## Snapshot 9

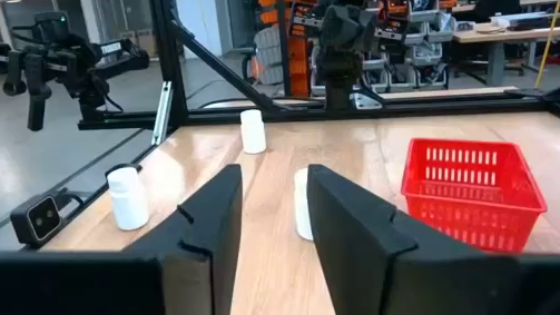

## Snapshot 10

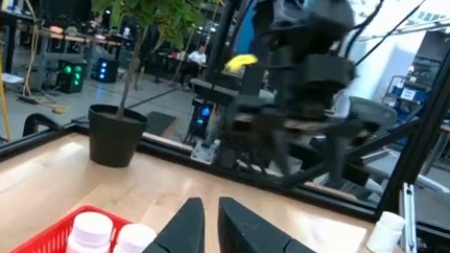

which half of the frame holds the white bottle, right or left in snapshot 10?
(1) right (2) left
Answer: (2)
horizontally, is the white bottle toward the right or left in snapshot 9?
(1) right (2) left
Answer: (2)
